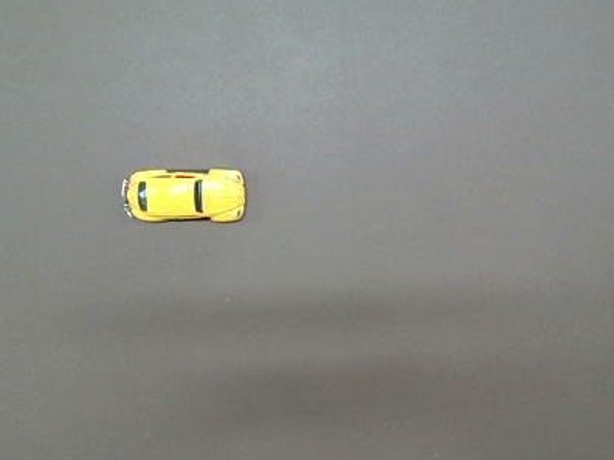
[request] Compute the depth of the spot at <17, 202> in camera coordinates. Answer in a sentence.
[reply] The distance between the lens and the spot at <17, 202> is 0.568 m.
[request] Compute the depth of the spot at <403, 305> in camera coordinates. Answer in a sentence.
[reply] The distance between the lens and the spot at <403, 305> is 0.577 m.
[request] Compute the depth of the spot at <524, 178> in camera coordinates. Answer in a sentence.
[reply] The distance between the lens and the spot at <524, 178> is 0.562 m.
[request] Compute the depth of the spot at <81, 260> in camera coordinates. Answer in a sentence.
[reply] The distance between the lens and the spot at <81, 260> is 0.574 m.
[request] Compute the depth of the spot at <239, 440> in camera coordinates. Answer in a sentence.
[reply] The distance between the lens and the spot at <239, 440> is 0.593 m.
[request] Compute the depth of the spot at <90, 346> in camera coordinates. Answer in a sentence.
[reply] The distance between the lens and the spot at <90, 346> is 0.584 m.
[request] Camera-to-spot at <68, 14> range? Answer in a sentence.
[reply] The distance from the camera to the spot at <68, 14> is 0.549 m.
